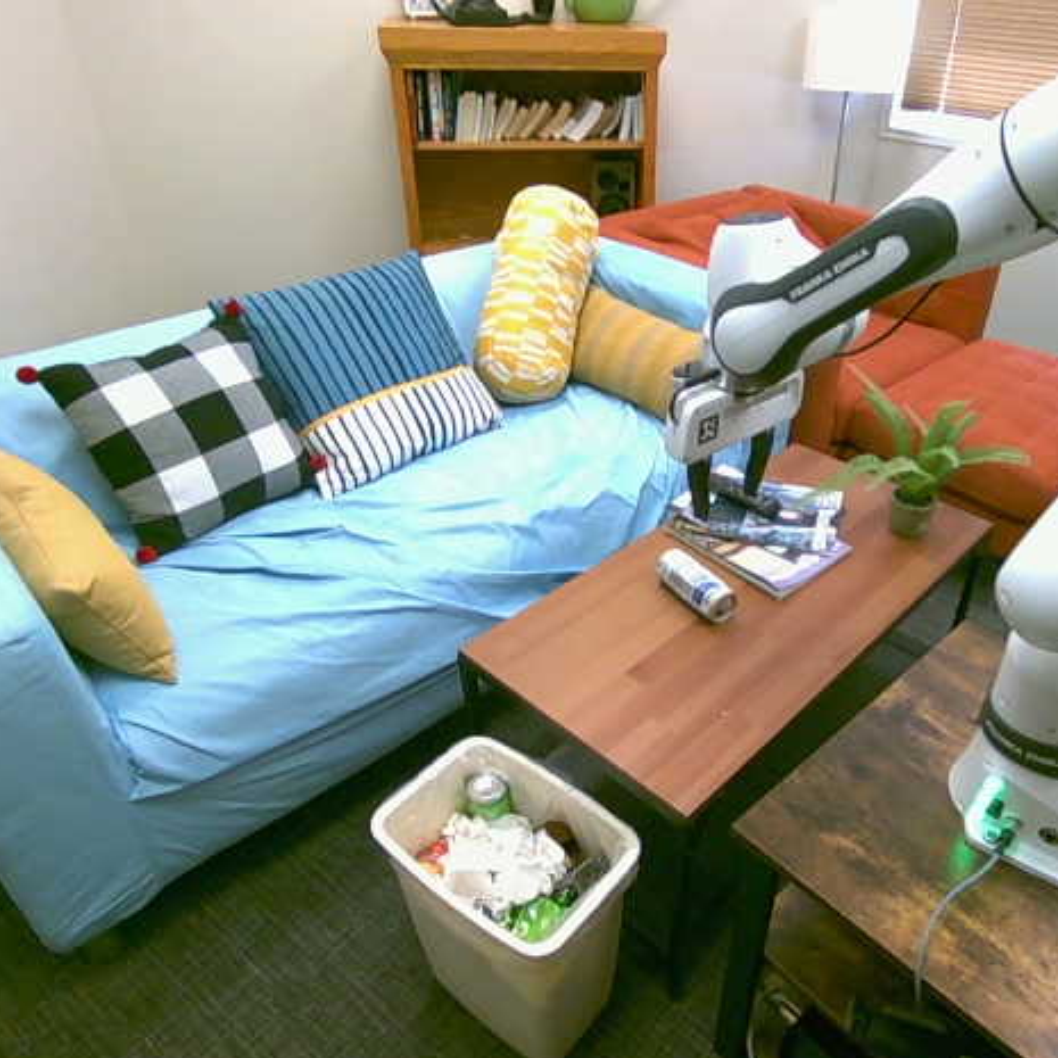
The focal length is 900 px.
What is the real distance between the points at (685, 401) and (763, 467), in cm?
18.6
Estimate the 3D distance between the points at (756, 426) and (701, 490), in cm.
9.8
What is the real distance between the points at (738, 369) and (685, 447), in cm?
15.5
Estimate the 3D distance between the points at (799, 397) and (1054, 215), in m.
0.427
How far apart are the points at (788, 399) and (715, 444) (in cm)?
12.3
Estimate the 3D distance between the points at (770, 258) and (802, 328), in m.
0.142
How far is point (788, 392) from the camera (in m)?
1.072
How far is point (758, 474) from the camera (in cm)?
111.9
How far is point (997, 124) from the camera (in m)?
0.694
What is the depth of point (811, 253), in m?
0.897
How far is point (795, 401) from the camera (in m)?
1.088
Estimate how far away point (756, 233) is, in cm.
89.6
